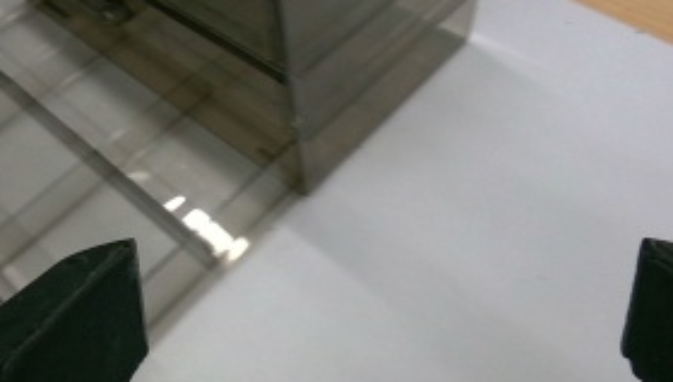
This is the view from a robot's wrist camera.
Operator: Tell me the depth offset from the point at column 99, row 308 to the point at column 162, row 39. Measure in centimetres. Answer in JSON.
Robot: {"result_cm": 15.3}
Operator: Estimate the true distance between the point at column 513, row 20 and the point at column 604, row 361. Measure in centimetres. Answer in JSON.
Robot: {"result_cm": 19.2}
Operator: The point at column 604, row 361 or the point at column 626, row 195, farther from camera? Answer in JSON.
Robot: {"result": "point at column 626, row 195"}
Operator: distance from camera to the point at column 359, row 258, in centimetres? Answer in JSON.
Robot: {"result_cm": 21.8}
